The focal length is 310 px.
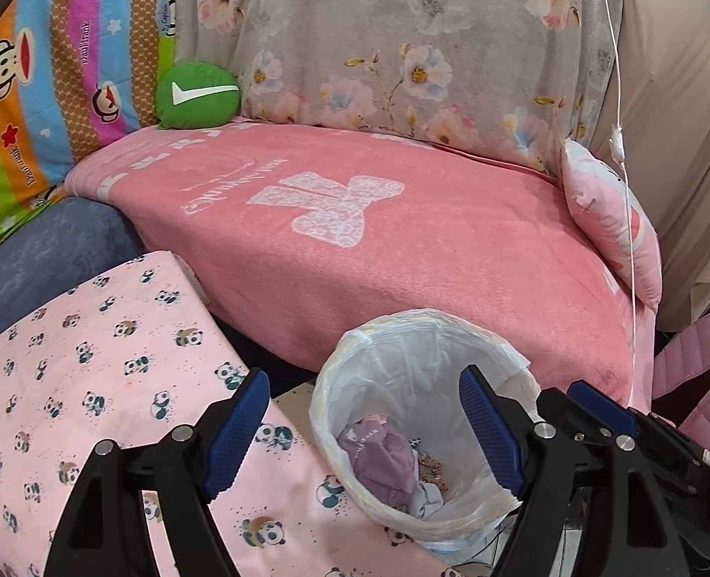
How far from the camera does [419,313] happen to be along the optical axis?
13.55 inches

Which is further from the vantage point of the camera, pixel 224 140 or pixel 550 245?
pixel 224 140

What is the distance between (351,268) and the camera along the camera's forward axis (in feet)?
1.23

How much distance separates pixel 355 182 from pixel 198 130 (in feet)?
2.25

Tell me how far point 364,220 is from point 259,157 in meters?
0.37

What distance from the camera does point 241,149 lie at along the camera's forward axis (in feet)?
2.26

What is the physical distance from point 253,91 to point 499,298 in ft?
3.48

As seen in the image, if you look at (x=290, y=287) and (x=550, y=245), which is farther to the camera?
(x=550, y=245)

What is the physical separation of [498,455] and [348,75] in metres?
0.99

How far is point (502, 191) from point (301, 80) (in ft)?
2.40

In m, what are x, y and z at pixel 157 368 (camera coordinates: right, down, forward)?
(-0.213, 0.085, 0.270)

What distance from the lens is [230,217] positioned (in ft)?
1.41

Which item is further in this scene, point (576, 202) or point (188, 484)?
point (576, 202)

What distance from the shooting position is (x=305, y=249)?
15.41 inches

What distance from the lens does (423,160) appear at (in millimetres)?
707

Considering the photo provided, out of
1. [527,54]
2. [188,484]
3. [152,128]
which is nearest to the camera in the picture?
[188,484]

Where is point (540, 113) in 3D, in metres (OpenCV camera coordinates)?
(0.511, -0.490, 0.634)

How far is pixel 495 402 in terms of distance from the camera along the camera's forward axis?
8.6cm

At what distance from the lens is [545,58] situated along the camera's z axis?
0.52 metres

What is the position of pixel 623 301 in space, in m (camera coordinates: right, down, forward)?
(0.606, 0.029, 0.492)

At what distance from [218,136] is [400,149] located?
54.4 centimetres

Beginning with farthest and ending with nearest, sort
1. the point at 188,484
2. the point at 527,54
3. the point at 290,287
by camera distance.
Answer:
the point at 527,54 → the point at 290,287 → the point at 188,484

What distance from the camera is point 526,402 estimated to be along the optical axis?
0.28 metres
